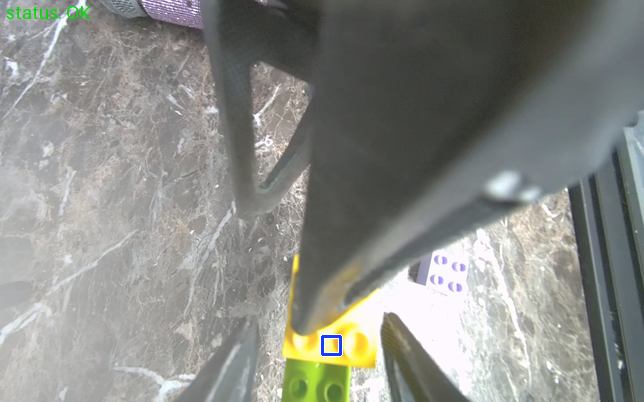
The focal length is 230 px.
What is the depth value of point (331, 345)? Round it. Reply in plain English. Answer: The depth at point (331, 345) is 7 cm.
